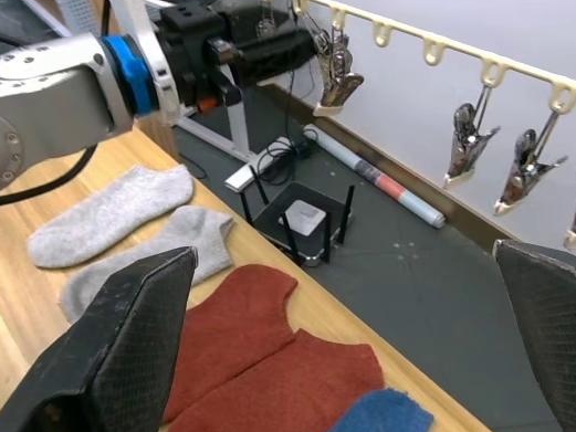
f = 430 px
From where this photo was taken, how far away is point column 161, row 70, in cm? Its depth is about 25.7 cm.
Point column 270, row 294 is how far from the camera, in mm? Approximately 431 mm.
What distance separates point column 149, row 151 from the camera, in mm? I'd say 588 mm.
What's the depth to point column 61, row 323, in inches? About 16.5 in.
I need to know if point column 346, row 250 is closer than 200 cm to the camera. yes
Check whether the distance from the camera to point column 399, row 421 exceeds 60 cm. no
